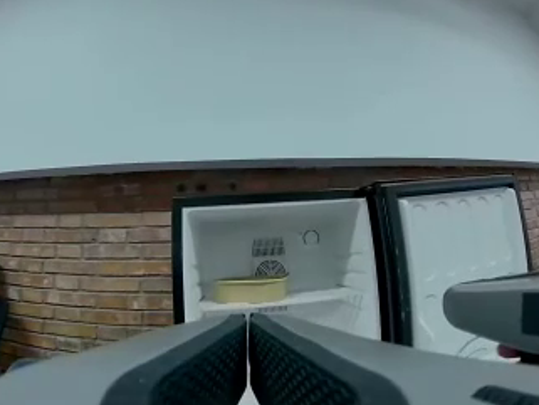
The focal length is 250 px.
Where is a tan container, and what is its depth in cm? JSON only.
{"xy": [237, 291], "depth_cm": 53.0}
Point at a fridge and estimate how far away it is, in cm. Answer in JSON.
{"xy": [371, 257], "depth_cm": 48.0}
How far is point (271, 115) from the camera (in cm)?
90.3
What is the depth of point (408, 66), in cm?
103.6
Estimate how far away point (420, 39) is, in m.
1.106
